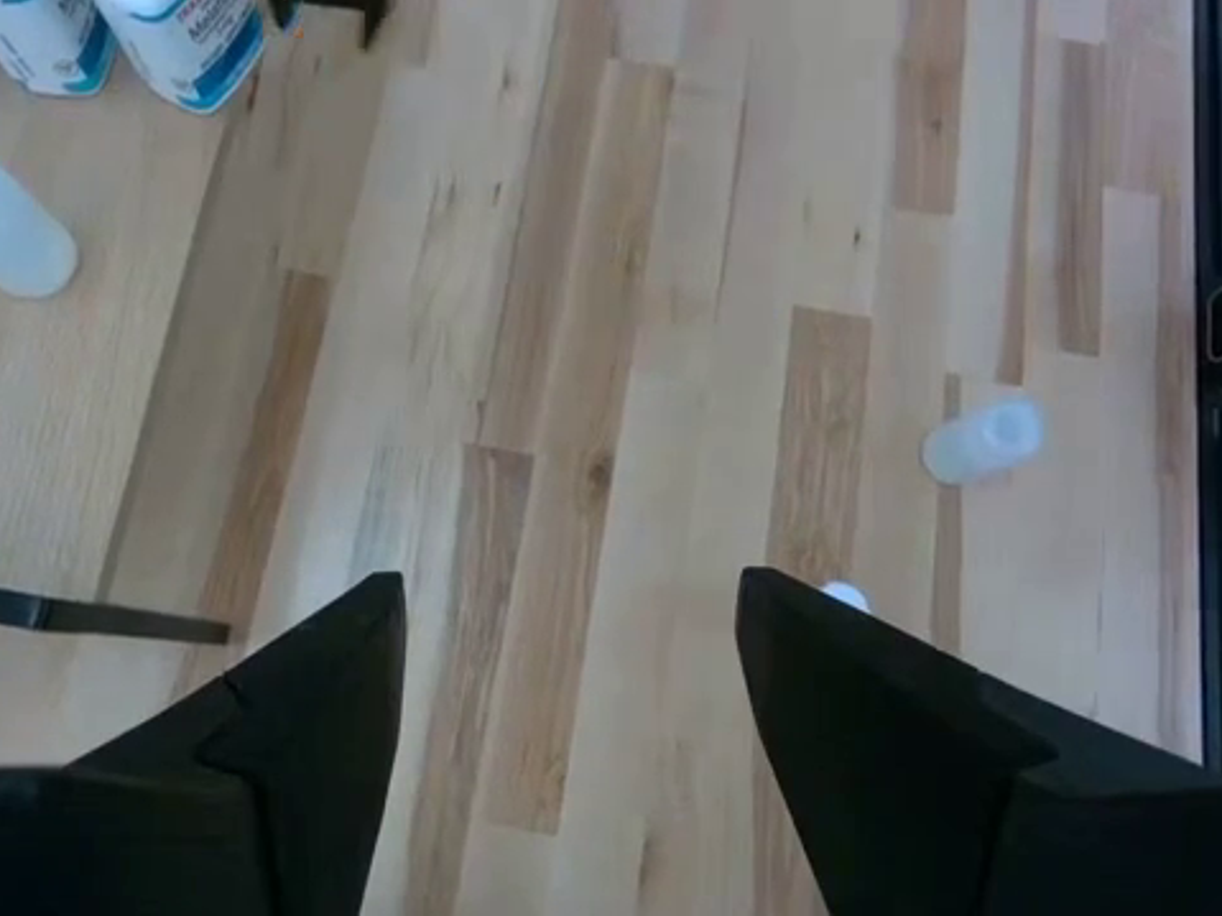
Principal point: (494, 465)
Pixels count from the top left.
Camera-frame coordinates of the small white-capped medicine bottle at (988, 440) (x right, y down, z forward), in centimeters? (24.1, -1.3, 40.1)
